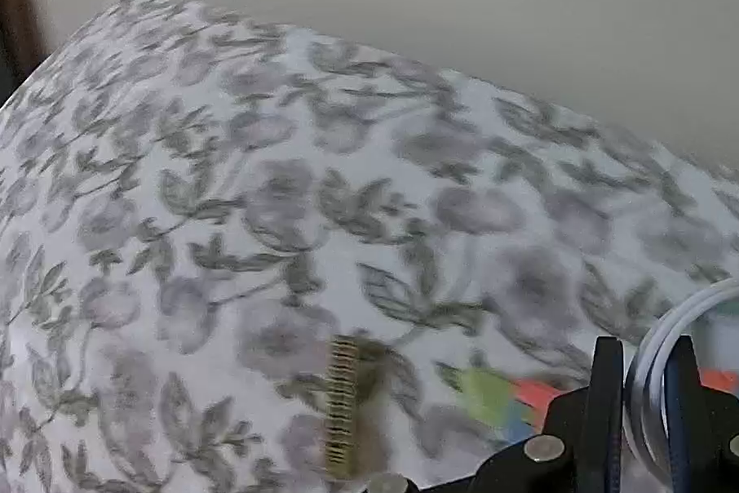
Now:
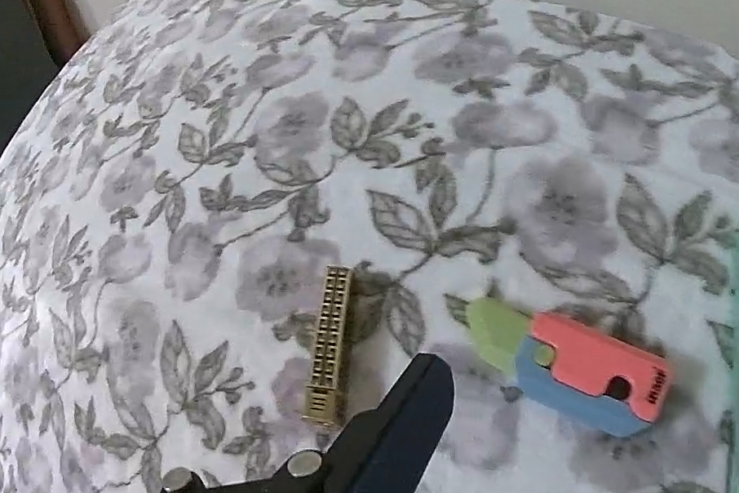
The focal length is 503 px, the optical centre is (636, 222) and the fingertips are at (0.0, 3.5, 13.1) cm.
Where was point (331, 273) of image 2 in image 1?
[338, 341]
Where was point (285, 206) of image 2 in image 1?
[279, 271]
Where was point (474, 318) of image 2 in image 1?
[466, 383]
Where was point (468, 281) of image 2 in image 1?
[455, 351]
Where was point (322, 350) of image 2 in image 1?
[336, 410]
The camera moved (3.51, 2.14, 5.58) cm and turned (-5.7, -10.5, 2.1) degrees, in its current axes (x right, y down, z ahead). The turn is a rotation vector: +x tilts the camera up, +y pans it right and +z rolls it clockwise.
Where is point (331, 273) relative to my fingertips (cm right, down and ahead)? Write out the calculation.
In image 1: (338, 341)
Lens distortion: noticeable, but triangulation still works here
Corrected for the turn = (338, 341) rotated by (5.7, 10.5, -2.1) degrees = (459, 290)
Shift in x = 459 - 331 = 128 px
Pixels from centre = 459 - 636 = -177 px
Depth = (focal length × move right - pixels from centre × move ahead) / shift = (503 × 3.51 - (-177) × 5.58) / 128 = (1765.53 - (-987.66)) / 128 = 2753.19 / 128 = 21.5 cm
Right of the camera ≈ -15.1 cm
Down from the camera ≈ 2.5 cm
Offset = (right, down, depth) - fingertips = (-15.1, 2.5, 21.5) - (0.0, 3.5, 13.1) = (-15.1, -1.0, 8.4) cm
Between the fingers? no
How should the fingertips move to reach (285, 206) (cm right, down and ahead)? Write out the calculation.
In image 1: (279, 271)
Lens distortion: noticeable, but triangulation still works here
Corrected for the turn = (279, 271) rotated by (5.7, 10.5, -2.1) degrees = (405, 228)
Shift in x = 405 - 285 = 120 px
Pixels from centre = 405 - 636 = -231 px
Depth = (focal length × move right - pixels from centre × move ahead) / shift = (503 × 3.51 - (-231) × 5.58) / 120 = (1765.53 - (-1288.98)) / 120 = 3054.51 / 120 = 25.5 cm
Right of the camera ≈ -21.7 cm
Down from the camera ≈ -1.0 cm
Offset = (right, down, depth) - fingertips = (-21.7, -1.0, 25.5) - (0.0, 3.5, 13.1) = (-21.7, -4.5, 12.4) cm
Between the fingers? no
